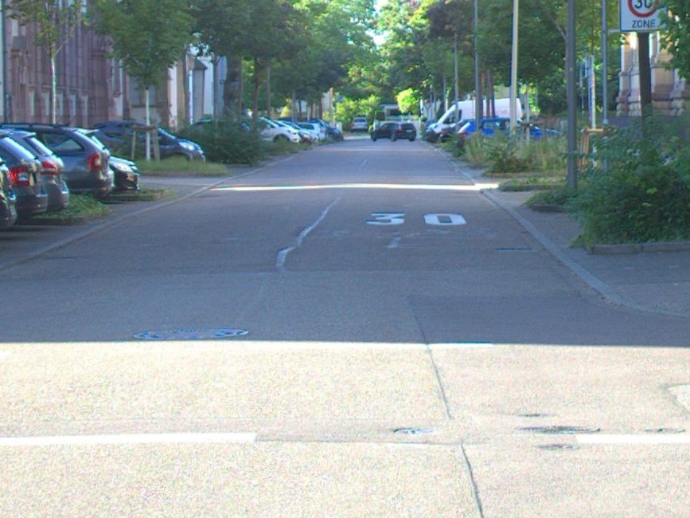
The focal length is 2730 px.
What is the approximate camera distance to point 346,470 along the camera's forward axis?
11.6 meters

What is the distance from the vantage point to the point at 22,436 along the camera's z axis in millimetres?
12973

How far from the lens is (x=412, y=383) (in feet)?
50.2

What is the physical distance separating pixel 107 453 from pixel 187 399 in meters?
2.05

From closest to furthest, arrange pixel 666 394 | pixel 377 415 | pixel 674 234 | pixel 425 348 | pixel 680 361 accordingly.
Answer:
pixel 377 415, pixel 666 394, pixel 680 361, pixel 425 348, pixel 674 234

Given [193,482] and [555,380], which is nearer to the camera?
[193,482]

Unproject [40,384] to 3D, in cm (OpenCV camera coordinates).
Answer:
(-171, 70, 1548)

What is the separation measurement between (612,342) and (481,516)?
7.87 meters

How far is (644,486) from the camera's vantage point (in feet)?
37.0

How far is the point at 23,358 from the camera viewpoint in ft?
56.7

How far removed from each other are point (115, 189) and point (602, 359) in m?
29.2

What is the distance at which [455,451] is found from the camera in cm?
1242

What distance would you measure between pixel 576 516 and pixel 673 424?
3.02 meters

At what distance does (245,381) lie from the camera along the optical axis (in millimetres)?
15318

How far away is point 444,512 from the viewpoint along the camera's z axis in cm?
1048

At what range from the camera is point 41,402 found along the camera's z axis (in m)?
14.5

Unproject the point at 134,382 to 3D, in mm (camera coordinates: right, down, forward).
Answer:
(-1174, 686, 15357)

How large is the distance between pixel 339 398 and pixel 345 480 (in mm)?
3096

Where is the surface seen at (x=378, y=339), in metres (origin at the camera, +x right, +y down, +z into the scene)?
(0.23, 0.54, 18.39)

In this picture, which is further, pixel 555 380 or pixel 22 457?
pixel 555 380

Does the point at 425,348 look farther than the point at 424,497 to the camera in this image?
Yes

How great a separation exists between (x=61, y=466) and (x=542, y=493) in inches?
87.8

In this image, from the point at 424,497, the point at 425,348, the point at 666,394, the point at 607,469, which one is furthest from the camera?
the point at 425,348
